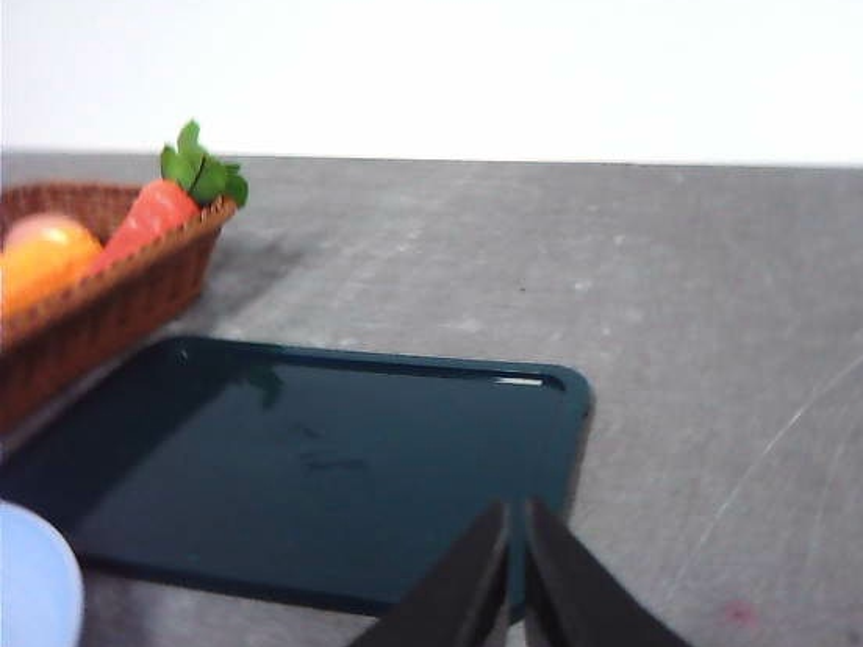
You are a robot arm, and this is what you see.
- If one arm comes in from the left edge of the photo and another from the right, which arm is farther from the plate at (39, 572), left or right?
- right
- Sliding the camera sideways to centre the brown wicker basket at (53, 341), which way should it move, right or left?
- left
